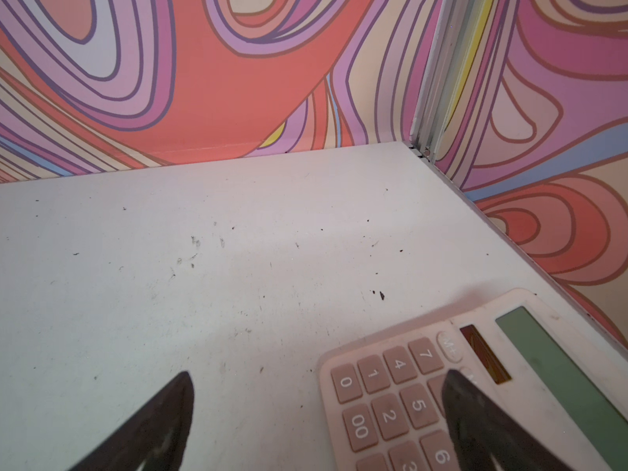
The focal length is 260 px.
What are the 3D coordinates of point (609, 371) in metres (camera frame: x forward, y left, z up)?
(0.138, -0.156, -0.067)

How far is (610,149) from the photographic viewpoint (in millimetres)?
230

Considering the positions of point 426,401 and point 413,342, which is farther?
point 413,342

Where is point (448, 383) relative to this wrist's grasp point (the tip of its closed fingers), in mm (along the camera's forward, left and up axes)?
(-4, -46, 2)

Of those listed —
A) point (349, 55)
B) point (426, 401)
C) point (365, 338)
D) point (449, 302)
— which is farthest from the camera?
point (349, 55)

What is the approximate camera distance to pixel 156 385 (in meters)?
0.17

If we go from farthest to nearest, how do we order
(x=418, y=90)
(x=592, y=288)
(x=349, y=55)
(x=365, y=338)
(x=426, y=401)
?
(x=418, y=90)
(x=349, y=55)
(x=592, y=288)
(x=365, y=338)
(x=426, y=401)

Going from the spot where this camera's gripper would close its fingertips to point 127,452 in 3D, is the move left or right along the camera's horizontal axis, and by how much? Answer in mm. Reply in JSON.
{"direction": "left", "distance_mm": 44}

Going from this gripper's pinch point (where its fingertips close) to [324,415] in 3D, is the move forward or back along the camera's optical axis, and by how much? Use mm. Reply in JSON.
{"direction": "forward", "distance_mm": 68}

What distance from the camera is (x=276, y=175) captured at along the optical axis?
35.3cm

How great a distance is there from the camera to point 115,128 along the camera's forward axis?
0.36 metres

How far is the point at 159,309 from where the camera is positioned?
21.4 centimetres

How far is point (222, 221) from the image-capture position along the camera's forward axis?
0.947 feet

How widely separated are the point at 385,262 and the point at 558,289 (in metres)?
0.21

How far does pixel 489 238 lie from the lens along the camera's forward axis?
0.27 metres

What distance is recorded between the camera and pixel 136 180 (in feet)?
1.13

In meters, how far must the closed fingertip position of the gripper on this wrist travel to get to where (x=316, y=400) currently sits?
0.09

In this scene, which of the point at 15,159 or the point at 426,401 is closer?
the point at 426,401

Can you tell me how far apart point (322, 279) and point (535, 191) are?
0.877ft

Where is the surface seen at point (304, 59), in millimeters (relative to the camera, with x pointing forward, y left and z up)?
(359, 13, 225)

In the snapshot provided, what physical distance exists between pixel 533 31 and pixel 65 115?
1.845ft

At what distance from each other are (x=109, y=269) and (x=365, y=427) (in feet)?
0.81

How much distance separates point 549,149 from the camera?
0.28 meters

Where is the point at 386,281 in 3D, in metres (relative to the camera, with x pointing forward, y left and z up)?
(0.233, -0.064, -0.038)

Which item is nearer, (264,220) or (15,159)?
(264,220)

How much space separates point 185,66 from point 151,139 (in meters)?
0.11

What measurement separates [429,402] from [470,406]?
84mm
